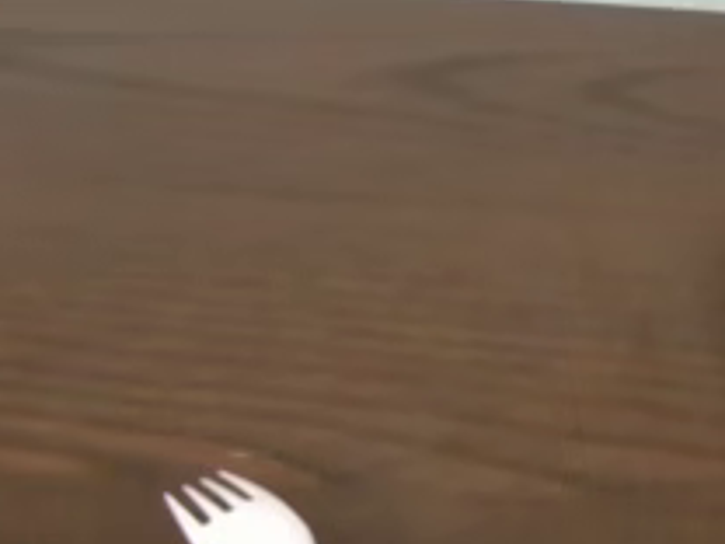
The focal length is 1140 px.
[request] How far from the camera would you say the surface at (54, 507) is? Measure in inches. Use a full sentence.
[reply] In camera coordinates, the surface at (54, 507) has a depth of 12.7 inches.
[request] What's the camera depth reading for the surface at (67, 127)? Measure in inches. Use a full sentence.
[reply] The surface at (67, 127) is at a depth of 19.2 inches.
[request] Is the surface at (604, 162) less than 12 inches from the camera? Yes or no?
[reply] no
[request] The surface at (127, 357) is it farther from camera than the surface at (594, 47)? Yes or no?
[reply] no
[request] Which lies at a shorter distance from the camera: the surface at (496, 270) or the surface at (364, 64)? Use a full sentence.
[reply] Between the surface at (496, 270) and the surface at (364, 64), the one closer to the camera is the surface at (496, 270).
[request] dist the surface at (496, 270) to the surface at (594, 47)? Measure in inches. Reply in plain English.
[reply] Straight-line distance, the surface at (496, 270) to the surface at (594, 47): 7.6 inches.
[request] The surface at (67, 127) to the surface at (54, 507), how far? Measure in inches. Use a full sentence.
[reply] Between the surface at (67, 127) and the surface at (54, 507), the distance is 8.3 inches.
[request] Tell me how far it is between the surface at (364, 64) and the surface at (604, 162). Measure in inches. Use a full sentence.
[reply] Going straight from the surface at (364, 64) to the surface at (604, 162) covers 5.2 inches.
